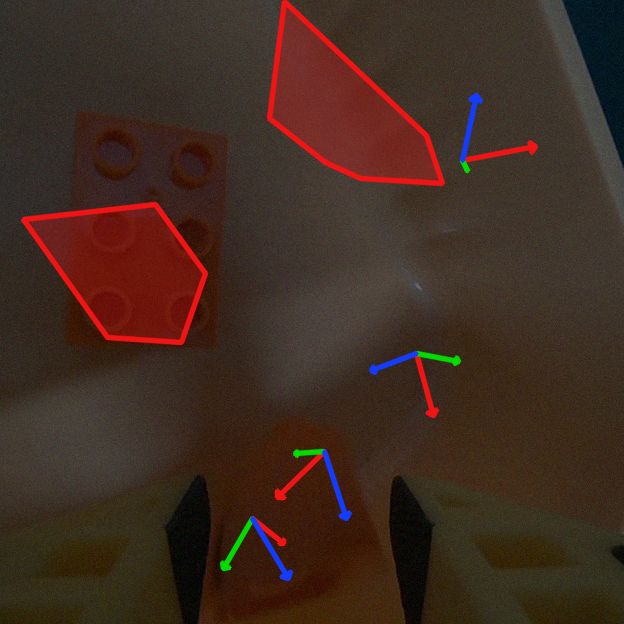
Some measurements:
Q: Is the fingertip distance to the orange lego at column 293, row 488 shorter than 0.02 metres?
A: Yes
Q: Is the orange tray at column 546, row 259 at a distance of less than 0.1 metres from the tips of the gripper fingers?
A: Yes
